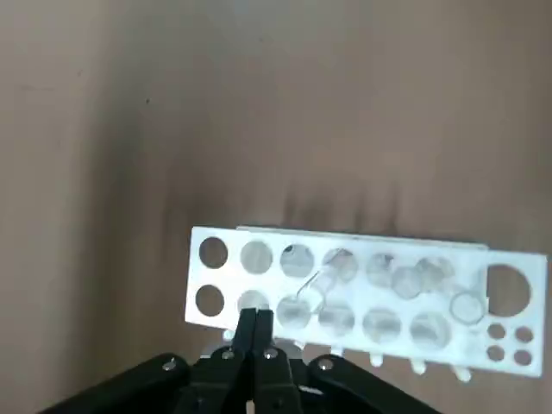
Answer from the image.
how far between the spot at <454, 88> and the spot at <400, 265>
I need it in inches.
7
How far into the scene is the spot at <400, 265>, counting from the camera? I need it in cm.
21
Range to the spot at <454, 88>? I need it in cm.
29
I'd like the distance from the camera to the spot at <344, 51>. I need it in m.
0.32
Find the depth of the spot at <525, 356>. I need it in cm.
19
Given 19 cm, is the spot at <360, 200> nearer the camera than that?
no
